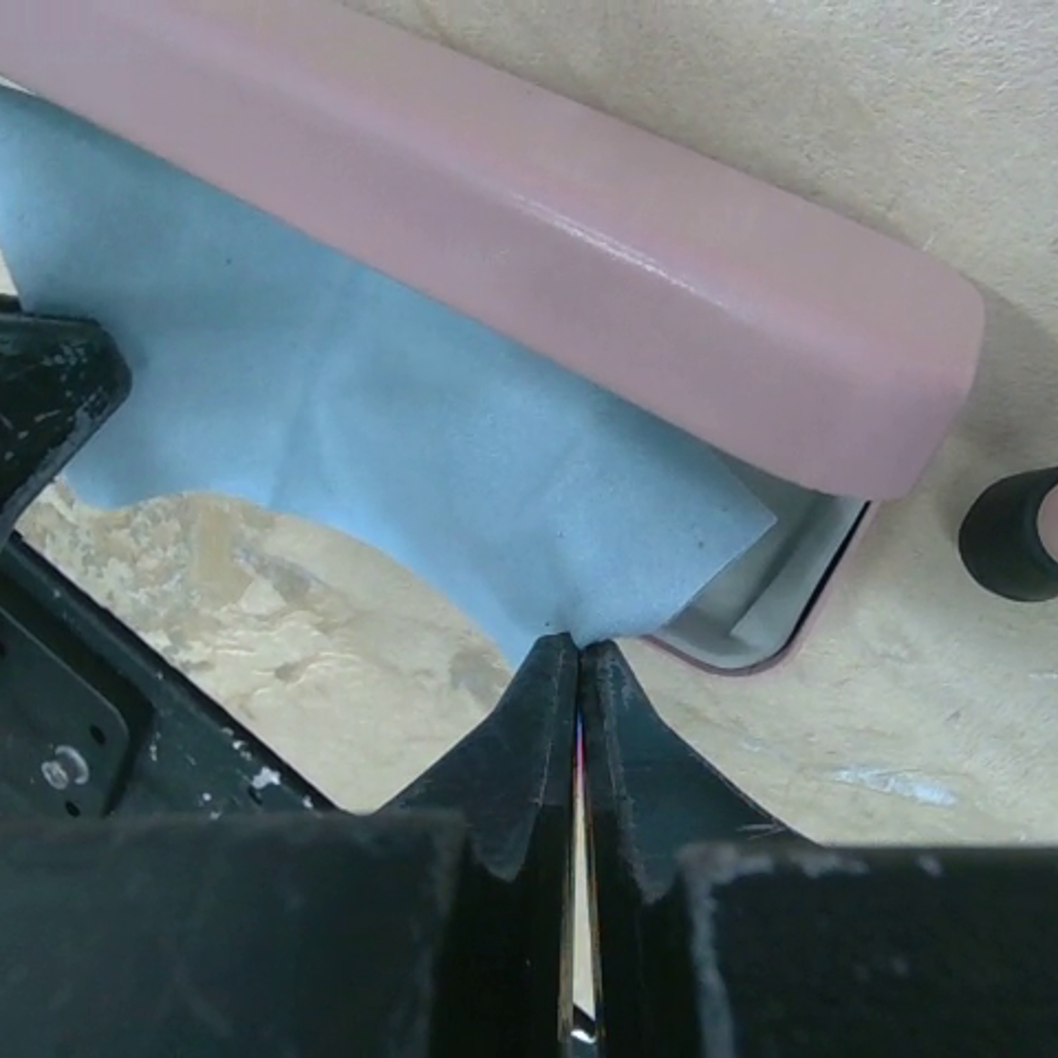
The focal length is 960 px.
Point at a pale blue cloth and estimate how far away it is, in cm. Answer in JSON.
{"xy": [333, 402], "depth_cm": 15.9}
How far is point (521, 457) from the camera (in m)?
0.14
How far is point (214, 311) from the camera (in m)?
0.15
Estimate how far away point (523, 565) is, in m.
0.15
